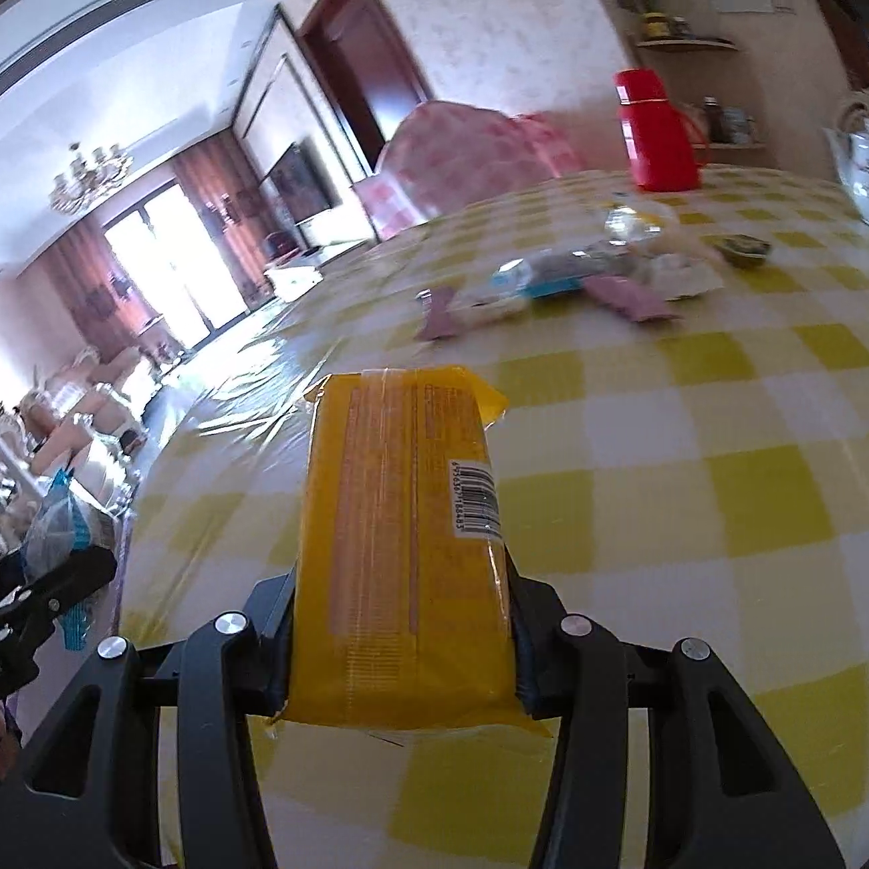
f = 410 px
[request] Sweeping your gaze down the frame from its upper edge, which would you notice first, the yellow biscuit pack or the red plastic jug?
[reply] the red plastic jug
[request] To tow the red plastic jug over to the yellow biscuit pack, which way should the robot drag it, right or left?
[reply] left
[request] From the camera's view, can you rule out the red plastic jug being to the left of the yellow biscuit pack?
[reply] yes
[request] For a time-of-flight sensor at the lens, would the red plastic jug or the yellow biscuit pack return its echo later? Answer the yellow biscuit pack or the red plastic jug.
[reply] the red plastic jug
[request] Imagine walking toward the camera from a point far beyond both objects along its line of sight. Which would you reach first, the red plastic jug or the yellow biscuit pack?
[reply] the red plastic jug
